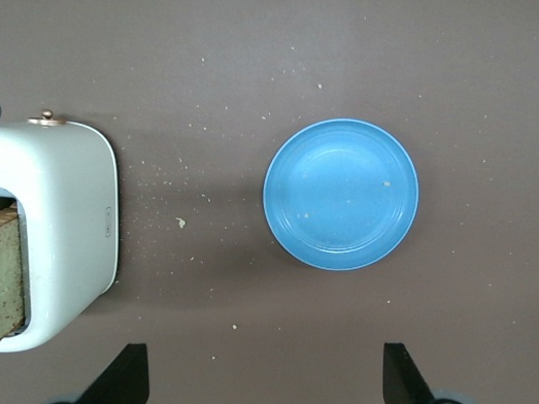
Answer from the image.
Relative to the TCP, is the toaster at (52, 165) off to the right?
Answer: No
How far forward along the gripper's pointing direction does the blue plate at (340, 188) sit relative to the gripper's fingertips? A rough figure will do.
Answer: 37 cm
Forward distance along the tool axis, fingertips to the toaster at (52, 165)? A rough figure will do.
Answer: 21 cm
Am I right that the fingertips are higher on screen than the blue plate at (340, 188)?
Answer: No
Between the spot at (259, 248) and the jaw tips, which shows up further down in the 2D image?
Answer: The jaw tips
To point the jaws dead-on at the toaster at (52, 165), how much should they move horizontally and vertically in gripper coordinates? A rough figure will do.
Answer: Left 22 cm / up 8 cm
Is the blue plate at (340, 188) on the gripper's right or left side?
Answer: Right
